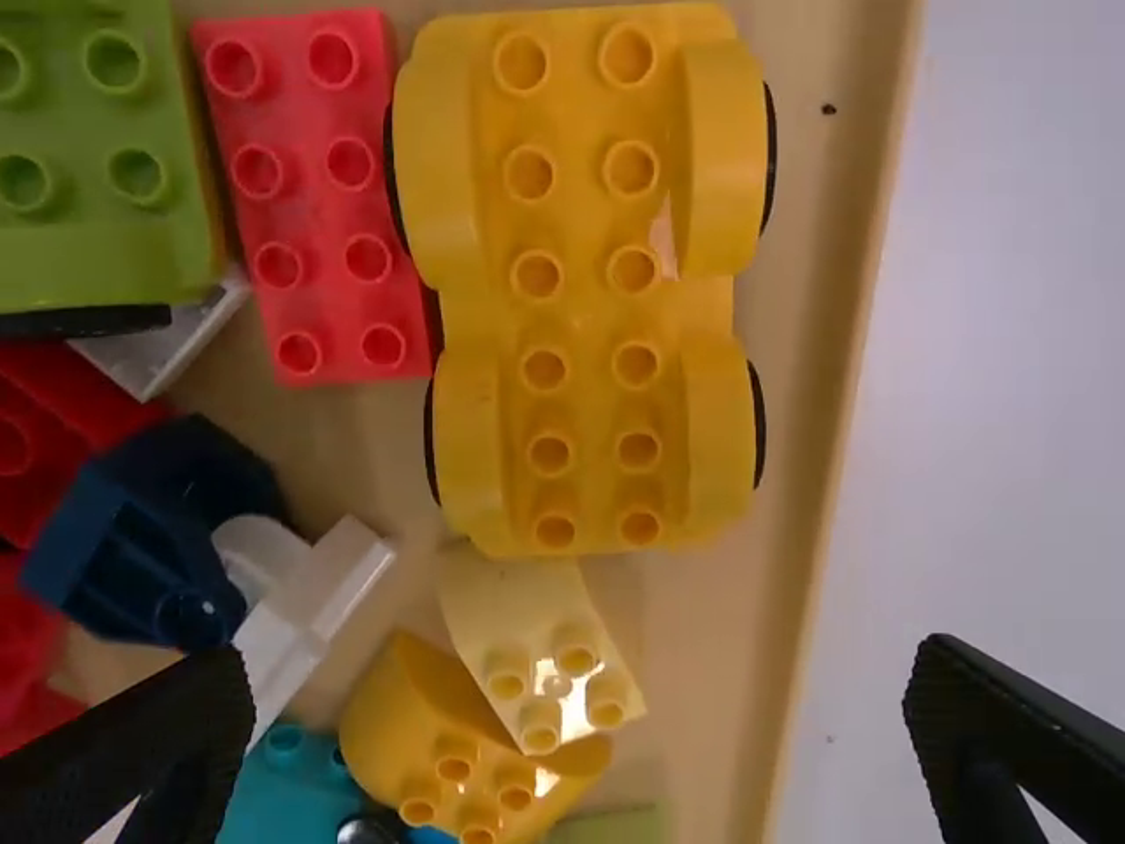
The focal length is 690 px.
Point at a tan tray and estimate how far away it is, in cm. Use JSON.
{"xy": [725, 611], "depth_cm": 16.8}
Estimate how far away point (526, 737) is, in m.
0.153
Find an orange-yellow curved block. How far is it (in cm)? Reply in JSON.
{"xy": [584, 148], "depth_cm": 11.0}
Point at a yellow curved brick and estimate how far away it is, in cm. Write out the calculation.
Pixel: (428, 748)
Endpoints: (351, 698), (566, 811)
Size in the image = √((566 - 351)² + (811 - 698)²) = 243 px
Physical size ≈ 6.0 cm
Distance from the camera = focal length · physical size / size in the image = 690 · 6.0 / 243 = 17.0 cm
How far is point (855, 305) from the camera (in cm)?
14.0
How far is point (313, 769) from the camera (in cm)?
16.8
